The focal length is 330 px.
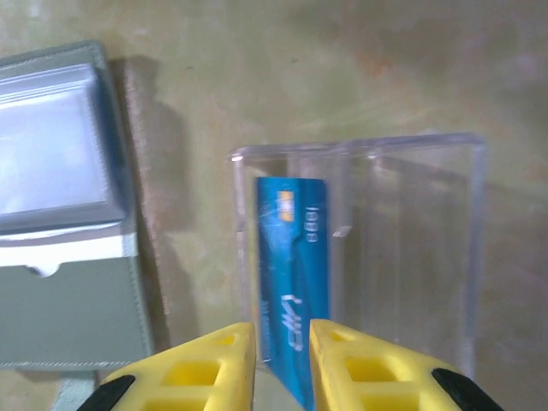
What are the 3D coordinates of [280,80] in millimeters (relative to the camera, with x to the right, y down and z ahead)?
(2, -55, 146)

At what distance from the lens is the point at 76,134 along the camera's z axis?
0.150 meters

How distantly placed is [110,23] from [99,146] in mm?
59

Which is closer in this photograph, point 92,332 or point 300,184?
point 300,184

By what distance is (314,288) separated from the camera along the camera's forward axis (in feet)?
0.378

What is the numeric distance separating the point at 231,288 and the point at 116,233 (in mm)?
62

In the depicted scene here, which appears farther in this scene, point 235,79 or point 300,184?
point 235,79

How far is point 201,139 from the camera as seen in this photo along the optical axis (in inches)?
6.10

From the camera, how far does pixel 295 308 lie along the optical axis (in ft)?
0.395

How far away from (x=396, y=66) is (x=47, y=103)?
0.509 ft

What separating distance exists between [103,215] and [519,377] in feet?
0.663

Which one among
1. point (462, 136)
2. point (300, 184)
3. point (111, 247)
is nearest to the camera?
point (300, 184)

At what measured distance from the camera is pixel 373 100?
0.461 ft

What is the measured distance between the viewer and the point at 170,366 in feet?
0.224

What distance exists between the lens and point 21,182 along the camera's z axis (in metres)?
0.159

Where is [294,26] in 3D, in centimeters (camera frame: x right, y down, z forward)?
(0.8, -7.7, 14.2)

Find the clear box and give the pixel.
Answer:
(410, 241)

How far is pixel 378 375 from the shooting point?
0.072 m
